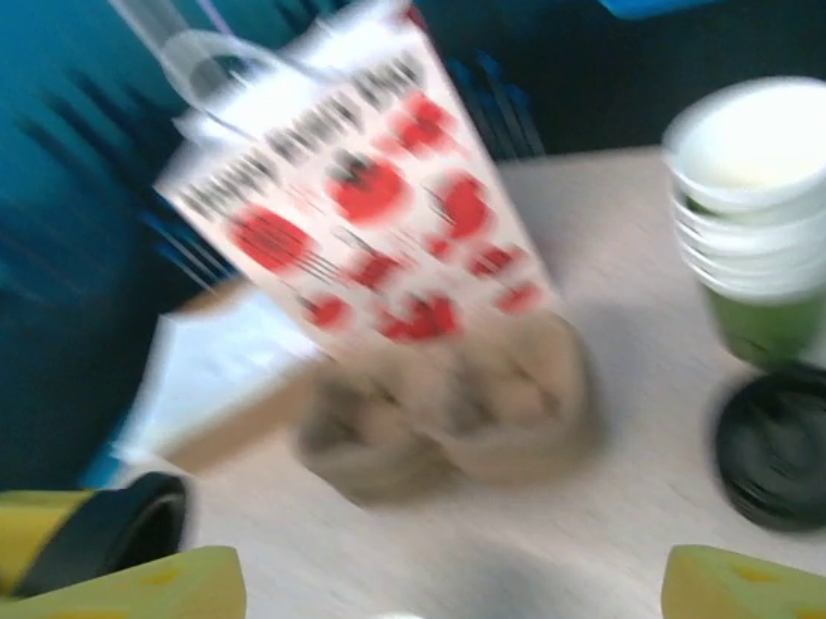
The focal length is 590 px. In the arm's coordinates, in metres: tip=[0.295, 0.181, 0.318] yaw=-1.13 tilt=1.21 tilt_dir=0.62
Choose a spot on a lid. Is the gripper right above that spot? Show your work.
Lid: at (801, 434)
Going straight down, the gripper lands: below the picture
Error right in the picture ≈ 0.103 m
Error up in the picture ≈ 0.151 m
Picture right, in the arm's axes = (cos(yaw), sin(yaw)) = (cos(-1.13), sin(-1.13)) = (0.427, -0.904)
Picture up, in the arm's axes = (-sin(yaw), cos(yaw)) = (0.904, 0.427)
Move = error right × picture right + error up × picture up = 0.103 × (0.427, -0.904) + 0.151 × (0.904, 0.427) = (0.180, -0.029) m
New position = tip + move = (0.295, 0.181) + (0.180, -0.029) = (0.475, 0.152) m
Length of the move = √(0.180² + (-0.029)²) = 0.182 m
Lined up (within 0.02 m)? 0.182 ≥ 0.02, so no
